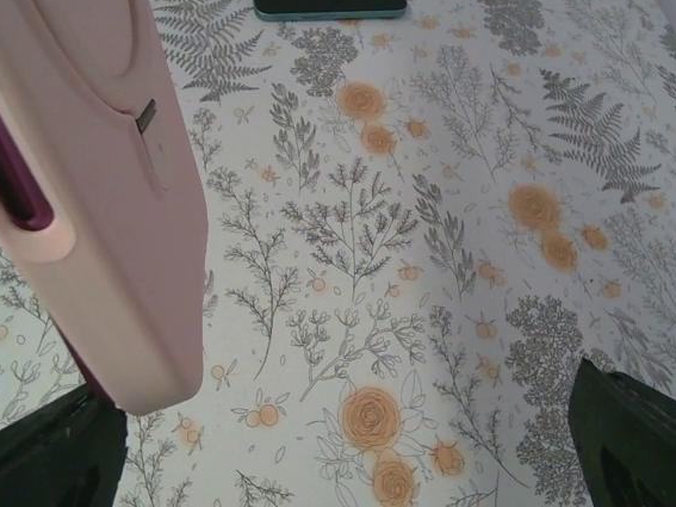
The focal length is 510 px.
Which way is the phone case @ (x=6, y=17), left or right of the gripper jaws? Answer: left
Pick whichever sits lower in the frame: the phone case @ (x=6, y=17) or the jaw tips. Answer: the jaw tips
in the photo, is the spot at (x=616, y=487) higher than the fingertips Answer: no
